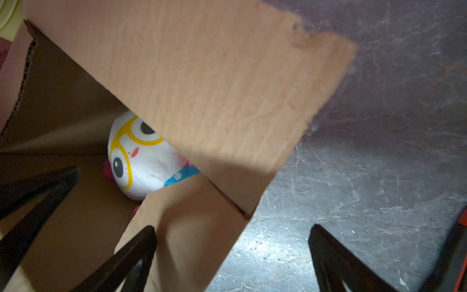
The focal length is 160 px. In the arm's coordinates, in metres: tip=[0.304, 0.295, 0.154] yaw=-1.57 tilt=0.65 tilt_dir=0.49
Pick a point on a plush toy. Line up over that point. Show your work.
Plush toy: at (146, 165)
Spot straight below the gripper: (228, 235)
Offset right in the picture ≈ -0.113 m
Offset up in the picture ≈ 0.034 m
Picture right, in the arm's axes = (cos(yaw), sin(yaw)) = (cos(-1.57), sin(-1.57)) = (0.001, -1.000)
Picture up, in the arm's axes = (-sin(yaw), cos(yaw)) = (1.000, 0.001)
Move = offset right * picture right + offset up * picture up = -0.113 * (0.001, -1.000) + 0.034 * (1.000, 0.001) = (0.034, 0.113) m
Goal = tip + move = (0.304, 0.295) + (0.034, 0.113) = (0.338, 0.408) m
Length of the move = sqrt(0.034^2 + 0.113^2) = 0.118 m
Lined up before the move (within 0.02 m)? 0.118 >= 0.02, so no
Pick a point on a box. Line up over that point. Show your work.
Box: at (219, 69)
Spot straight below the gripper: (228, 235)
Offset right in the picture ≈ 0.010 m (as if seen from straight overhead; perspective puts the point's pixel left of the landing spot)
Offset up in the picture ≈ 0.074 m
Picture right, in the arm's axes = (cos(yaw), sin(yaw)) = (cos(-1.57), sin(-1.57)) = (0.001, -1.000)
Picture up, in the arm's axes = (-sin(yaw), cos(yaw)) = (1.000, 0.001)
Move = offset right * picture right + offset up * picture up = 0.010 * (0.001, -1.000) + 0.074 * (1.000, 0.001) = (0.074, -0.010) m
Goal = tip + move = (0.304, 0.295) + (0.074, -0.010) = (0.378, 0.285) m
Length of the move = sqrt(0.074^2 + (-0.010)^2) = 0.075 m
Lined up before the move (within 0.02 m)? 0.075 >= 0.02, so no
